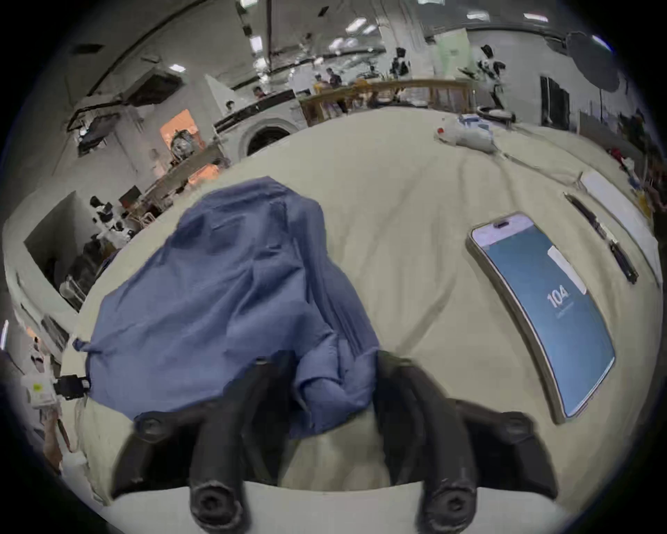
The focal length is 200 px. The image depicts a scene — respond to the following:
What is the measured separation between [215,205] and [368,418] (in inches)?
14.34

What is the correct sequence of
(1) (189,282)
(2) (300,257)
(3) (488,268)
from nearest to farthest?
(3) (488,268) < (2) (300,257) < (1) (189,282)

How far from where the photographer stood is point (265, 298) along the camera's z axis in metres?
0.187

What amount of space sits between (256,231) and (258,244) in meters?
0.029

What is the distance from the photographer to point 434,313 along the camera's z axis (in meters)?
0.107

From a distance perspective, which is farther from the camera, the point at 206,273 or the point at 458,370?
the point at 206,273

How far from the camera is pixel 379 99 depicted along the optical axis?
14.567 feet

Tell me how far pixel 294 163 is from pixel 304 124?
3.453 ft

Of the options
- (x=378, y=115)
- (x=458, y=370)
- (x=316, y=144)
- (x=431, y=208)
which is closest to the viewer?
(x=458, y=370)

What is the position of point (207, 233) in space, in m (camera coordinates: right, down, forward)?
(-0.192, -0.052, 0.259)

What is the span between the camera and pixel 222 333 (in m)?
0.172

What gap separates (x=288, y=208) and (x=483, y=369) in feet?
0.855

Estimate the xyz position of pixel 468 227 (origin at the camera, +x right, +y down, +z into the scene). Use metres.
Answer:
(0.112, -0.033, 0.138)

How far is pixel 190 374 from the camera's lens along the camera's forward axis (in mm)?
147

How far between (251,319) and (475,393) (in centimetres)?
17.8

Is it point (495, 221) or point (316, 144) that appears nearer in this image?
point (495, 221)

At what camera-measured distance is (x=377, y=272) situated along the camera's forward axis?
13.9cm

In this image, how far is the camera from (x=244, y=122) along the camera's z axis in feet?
3.189

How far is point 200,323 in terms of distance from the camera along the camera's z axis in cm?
18.2

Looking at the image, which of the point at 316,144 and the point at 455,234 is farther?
the point at 316,144

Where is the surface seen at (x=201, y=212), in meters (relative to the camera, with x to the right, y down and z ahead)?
(-0.229, -0.095, 0.285)

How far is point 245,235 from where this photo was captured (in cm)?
25.7

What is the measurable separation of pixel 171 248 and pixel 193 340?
0.217 m
